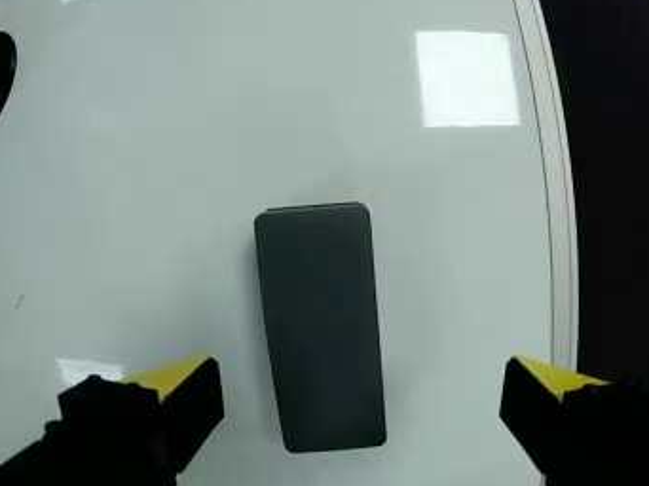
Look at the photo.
The eraser at pixel (323, 321) is roughly 5 cm across.
From the viewpoint of this photo, the eraser at pixel (323, 321) is 16 cm away.
